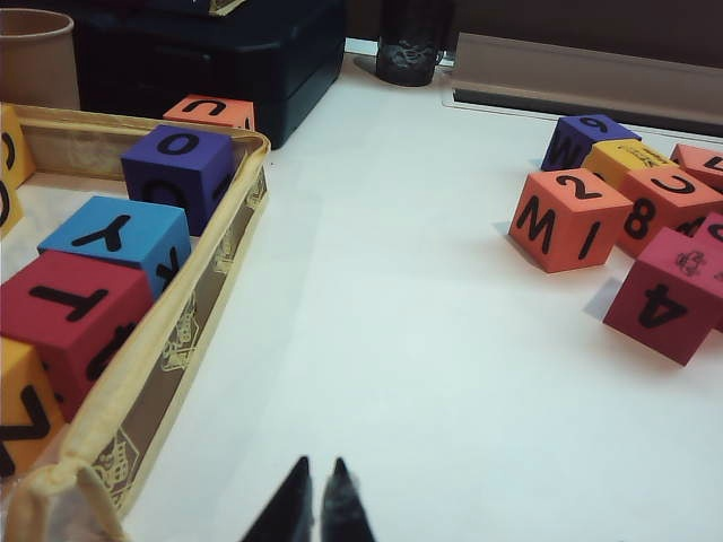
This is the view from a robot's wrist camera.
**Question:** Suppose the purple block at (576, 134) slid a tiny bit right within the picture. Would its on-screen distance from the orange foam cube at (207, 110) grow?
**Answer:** yes

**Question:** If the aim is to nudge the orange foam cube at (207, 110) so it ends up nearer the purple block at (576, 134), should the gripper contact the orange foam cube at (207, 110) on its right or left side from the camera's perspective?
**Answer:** left

